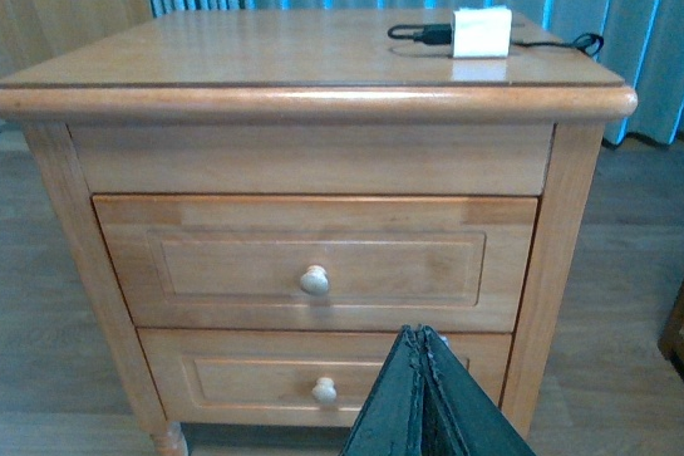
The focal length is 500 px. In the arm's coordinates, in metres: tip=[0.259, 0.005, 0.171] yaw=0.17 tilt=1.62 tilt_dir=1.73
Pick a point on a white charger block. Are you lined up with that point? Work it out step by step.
White charger block: at (481, 30)
Going straight down, the gripper lands: below the image
Gap right in the image ≈ 0.092 m
Gap up in the image ≈ 0.364 m
Image right, in the arm's axes = (cos(yaw), sin(yaw)) = (cos(0.17), sin(0.17)) = (0.986, 0.169)
Image up, in the arm's axes = (-sin(yaw), cos(yaw)) = (-0.169, 0.986)
Move = gap right * image right + gap up * image up = 0.092 * (0.986, 0.169) + 0.364 * (-0.169, 0.986) = (0.029, 0.374) m
Target = tip + move = (0.259, 0.005) + (0.029, 0.374) = (0.288, 0.379) m
Distance to move = sqrt(0.029^2 + 0.374^2) = 0.375 m
Lined up (within 0.02 m)? 0.375 >= 0.02, so no
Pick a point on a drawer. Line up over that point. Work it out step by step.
Drawer: at (316, 264)
Going straight down, the gripper lands: below the image
Gap right in the image ≈ -0.053 m
Gap up in the image ≈ 0.296 m
Image right, in the arm's axes = (cos(yaw), sin(yaw)) = (cos(0.17), sin(0.17)) = (0.986, 0.169)
Image up, in the arm's axes = (-sin(yaw), cos(yaw)) = (-0.169, 0.986)
Move = gap right * image right + gap up * image up = -0.053 * (0.986, 0.169) + 0.296 * (-0.169, 0.986) = (-0.102, 0.283) m
Target = tip + move = (0.259, 0.005) + (-0.102, 0.283) = (0.157, 0.288) m
Distance to move = sqrt((-0.102)^2 + 0.283^2) = 0.301 m
Lined up already (within 0.02 m)? 0.301 >= 0.02, so no
